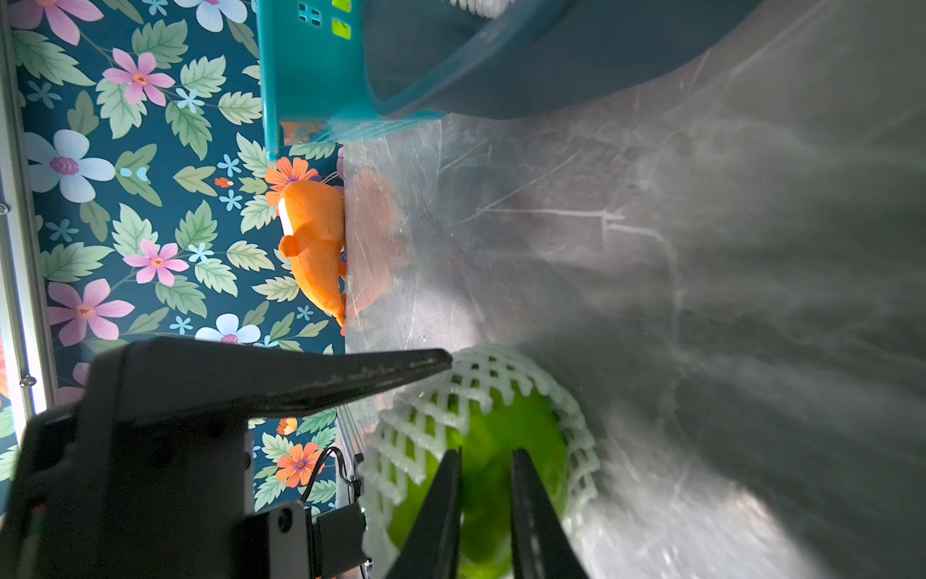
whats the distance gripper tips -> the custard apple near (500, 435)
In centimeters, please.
Approximately 1.0 centimeters
